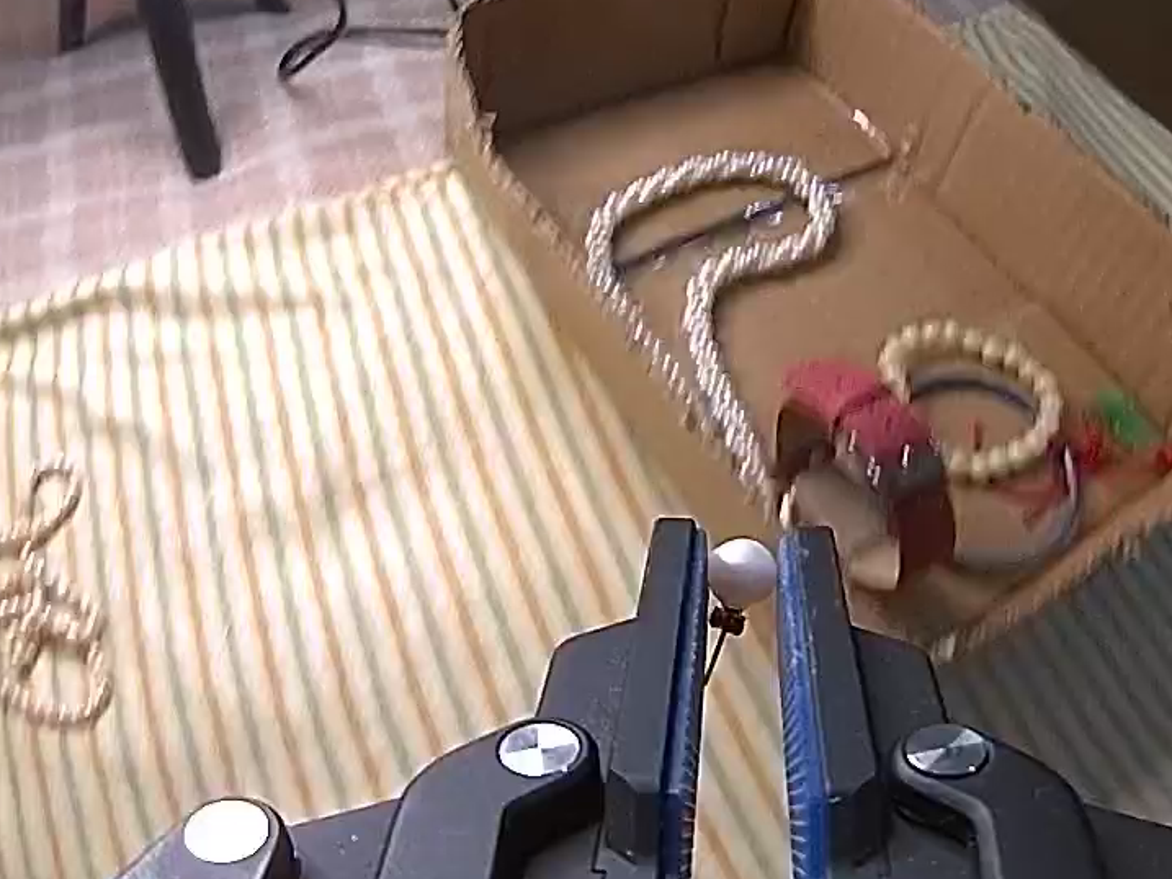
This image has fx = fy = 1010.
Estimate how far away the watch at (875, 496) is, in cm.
26.3
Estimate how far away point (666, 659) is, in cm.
9.0
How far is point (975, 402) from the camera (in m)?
0.324
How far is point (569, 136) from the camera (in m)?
0.377
